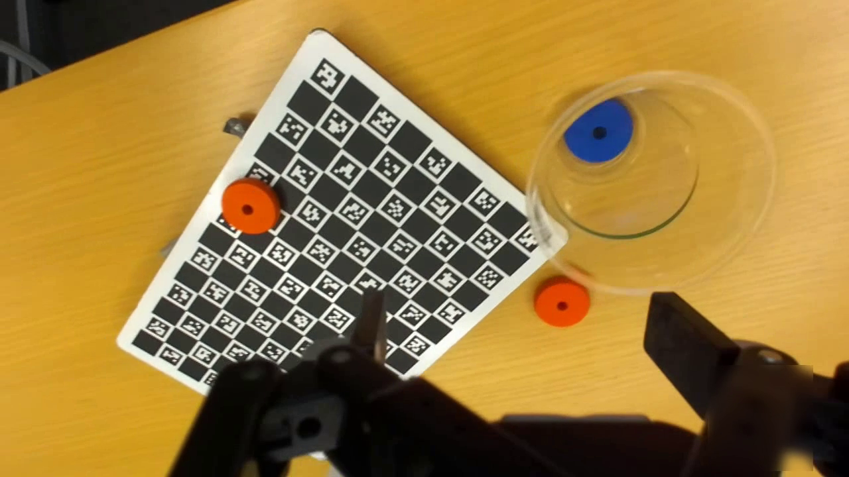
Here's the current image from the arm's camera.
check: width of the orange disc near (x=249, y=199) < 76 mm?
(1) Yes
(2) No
1
